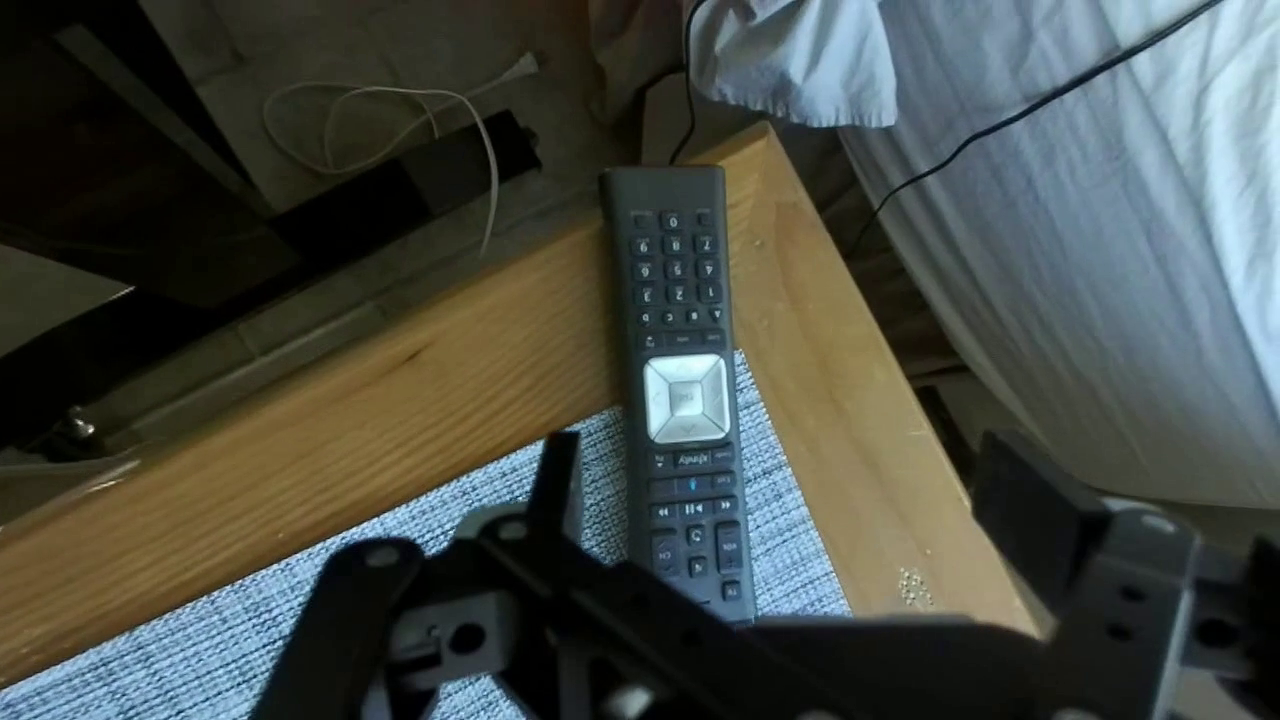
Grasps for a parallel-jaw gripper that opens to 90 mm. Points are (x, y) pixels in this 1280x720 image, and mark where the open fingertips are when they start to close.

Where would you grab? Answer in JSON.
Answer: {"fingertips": [[593, 395], [745, 384]]}

